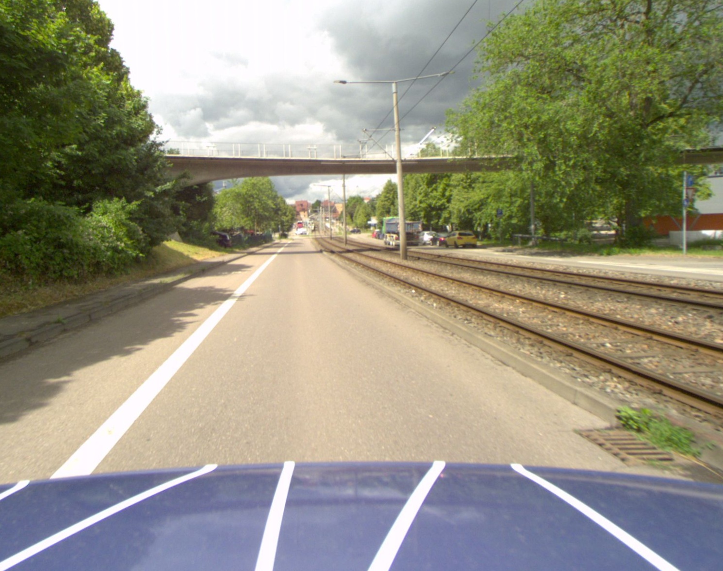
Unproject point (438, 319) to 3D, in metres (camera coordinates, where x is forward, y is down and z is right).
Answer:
(8.45, 0.58, 1.30)

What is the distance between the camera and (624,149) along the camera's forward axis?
29.0 meters

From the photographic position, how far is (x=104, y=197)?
51.0 feet

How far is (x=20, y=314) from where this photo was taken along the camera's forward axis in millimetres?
8156

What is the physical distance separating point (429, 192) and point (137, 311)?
159 feet

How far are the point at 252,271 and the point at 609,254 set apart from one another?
63.8 ft

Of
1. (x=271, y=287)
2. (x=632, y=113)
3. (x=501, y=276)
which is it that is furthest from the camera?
(x=632, y=113)

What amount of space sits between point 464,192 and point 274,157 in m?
20.8

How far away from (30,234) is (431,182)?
5068 cm

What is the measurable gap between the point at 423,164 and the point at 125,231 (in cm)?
2487

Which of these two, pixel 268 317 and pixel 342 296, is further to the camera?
pixel 342 296

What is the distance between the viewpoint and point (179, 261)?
71.6ft

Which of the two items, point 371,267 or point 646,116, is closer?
point 371,267

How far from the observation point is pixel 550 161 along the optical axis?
95.4ft

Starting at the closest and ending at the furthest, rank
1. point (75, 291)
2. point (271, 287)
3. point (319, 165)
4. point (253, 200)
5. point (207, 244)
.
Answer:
point (75, 291) → point (271, 287) → point (319, 165) → point (207, 244) → point (253, 200)

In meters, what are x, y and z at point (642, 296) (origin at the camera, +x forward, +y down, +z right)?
(11.75, 0.17, 6.42)

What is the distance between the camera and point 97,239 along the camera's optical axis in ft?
40.7

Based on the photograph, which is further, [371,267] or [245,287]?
[371,267]

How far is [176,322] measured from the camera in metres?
8.59

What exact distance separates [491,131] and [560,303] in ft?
60.1

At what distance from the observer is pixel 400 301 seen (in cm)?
1044

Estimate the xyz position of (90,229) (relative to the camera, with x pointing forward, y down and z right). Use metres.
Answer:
(12.25, -1.67, -8.29)

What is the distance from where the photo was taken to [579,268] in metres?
19.3
